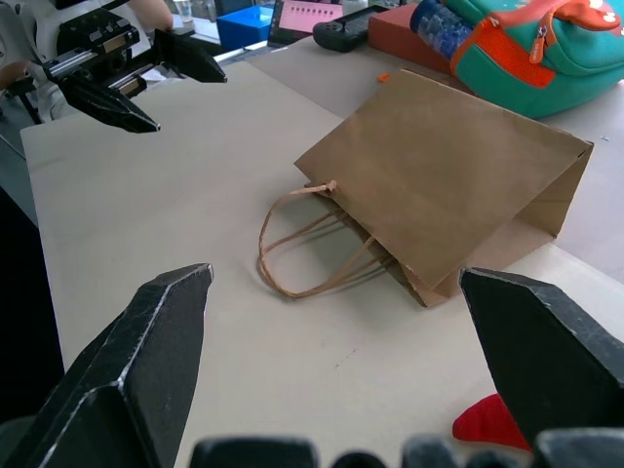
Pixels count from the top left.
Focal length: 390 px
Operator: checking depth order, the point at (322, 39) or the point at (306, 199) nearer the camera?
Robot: The point at (306, 199)
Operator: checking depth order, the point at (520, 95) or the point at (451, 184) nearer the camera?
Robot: The point at (451, 184)
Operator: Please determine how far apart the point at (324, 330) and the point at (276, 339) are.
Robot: 3.5 centimetres
